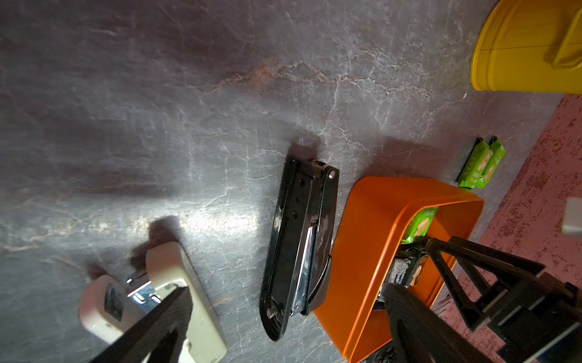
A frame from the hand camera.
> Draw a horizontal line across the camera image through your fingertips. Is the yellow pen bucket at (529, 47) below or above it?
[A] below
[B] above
[B]
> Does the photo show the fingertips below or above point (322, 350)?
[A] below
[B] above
[B]
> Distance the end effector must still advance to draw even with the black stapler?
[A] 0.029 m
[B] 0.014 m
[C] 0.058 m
[C]
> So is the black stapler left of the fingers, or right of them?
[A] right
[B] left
[A]
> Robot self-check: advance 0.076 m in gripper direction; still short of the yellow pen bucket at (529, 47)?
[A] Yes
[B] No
[A]
